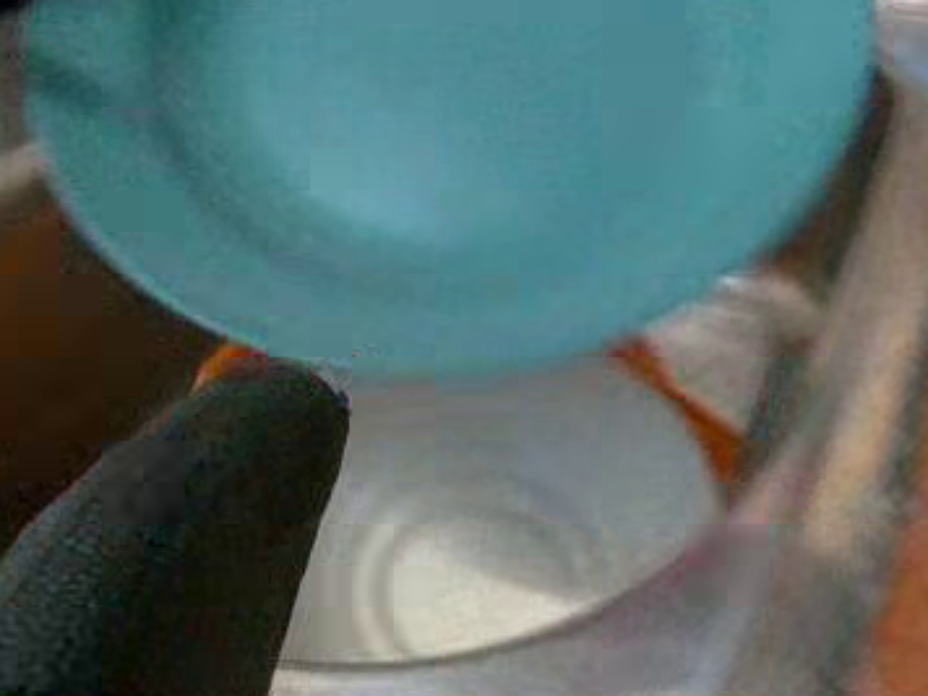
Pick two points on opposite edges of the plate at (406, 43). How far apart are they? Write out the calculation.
Physical size: about 22.6 cm
Opposite edges: (24, 63), (875, 19)
Size in the image = sqrt((875 - 24)^2 + (63 - 19)^2) = 852 px
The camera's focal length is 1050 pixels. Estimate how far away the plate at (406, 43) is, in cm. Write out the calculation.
Depth = focal length * physical size / size in the image = 1050 * 22.6 / 852 = 27.9 cm
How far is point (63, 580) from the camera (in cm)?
6.4
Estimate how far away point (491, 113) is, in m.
0.291
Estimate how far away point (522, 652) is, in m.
0.208
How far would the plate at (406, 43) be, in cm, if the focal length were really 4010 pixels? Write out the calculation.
Depth = focal length * physical size / size in the image = 4010 * 22.6 / 852 = 106.4 cm
